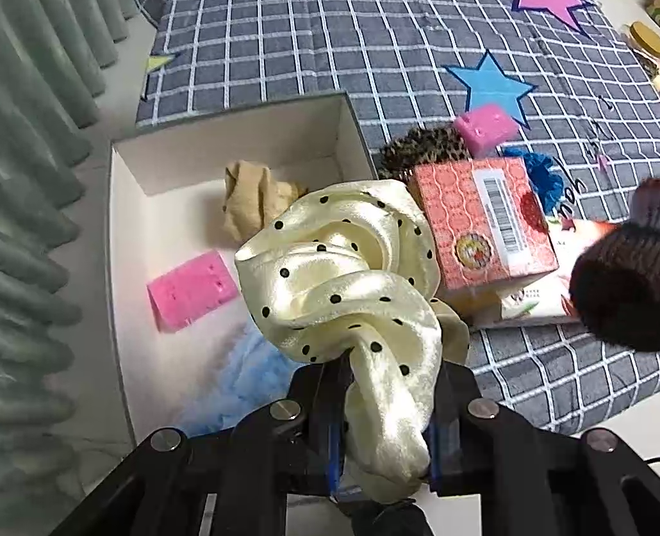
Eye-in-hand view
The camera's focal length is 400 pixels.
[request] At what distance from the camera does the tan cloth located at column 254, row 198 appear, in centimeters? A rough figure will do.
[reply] 31 centimeters
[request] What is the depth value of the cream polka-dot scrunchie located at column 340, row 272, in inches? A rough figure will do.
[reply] 4 inches
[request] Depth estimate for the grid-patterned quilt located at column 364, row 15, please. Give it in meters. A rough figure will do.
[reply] 0.45 meters
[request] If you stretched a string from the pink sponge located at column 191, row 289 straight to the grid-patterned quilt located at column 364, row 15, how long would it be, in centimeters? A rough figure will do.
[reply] 41 centimeters
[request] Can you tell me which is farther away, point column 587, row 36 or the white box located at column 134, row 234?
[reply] point column 587, row 36
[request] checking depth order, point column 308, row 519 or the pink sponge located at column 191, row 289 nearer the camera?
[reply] the pink sponge located at column 191, row 289
